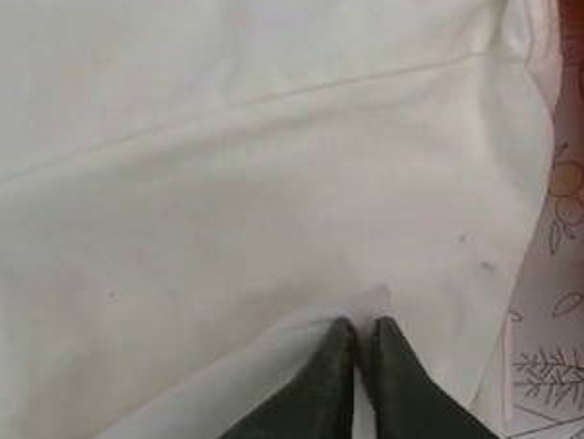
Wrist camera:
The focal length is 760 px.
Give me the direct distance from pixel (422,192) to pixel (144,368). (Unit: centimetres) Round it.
9 centimetres
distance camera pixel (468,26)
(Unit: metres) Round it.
0.21 metres
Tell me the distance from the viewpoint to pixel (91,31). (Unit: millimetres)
221 millimetres
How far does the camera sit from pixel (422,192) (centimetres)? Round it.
21 centimetres
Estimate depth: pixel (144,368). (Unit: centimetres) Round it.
22 centimetres
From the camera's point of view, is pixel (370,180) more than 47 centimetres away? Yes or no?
No
